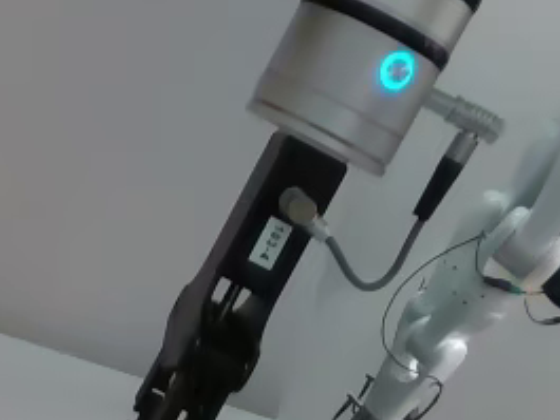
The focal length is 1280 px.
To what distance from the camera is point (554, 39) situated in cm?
245.0

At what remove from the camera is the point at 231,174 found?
0.80 meters

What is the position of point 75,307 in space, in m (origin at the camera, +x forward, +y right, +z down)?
(0.804, -0.129, 0.061)

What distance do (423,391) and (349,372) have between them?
1.773ft

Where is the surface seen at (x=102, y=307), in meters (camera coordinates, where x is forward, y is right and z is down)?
(0.804, -0.111, 0.061)

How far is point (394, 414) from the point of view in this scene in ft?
6.46

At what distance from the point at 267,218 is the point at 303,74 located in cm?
5.2

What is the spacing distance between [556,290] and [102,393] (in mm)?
1367

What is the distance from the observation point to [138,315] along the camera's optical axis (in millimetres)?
804

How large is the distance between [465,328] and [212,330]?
1483mm

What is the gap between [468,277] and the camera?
6.248 feet

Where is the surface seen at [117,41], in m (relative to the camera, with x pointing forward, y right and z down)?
(0.789, -0.099, -0.103)

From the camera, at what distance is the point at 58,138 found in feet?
2.61

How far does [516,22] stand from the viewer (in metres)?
2.45

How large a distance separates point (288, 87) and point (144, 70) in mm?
339

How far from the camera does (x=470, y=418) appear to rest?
245.7 centimetres

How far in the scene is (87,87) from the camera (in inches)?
31.18

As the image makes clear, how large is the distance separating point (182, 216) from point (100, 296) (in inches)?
2.88
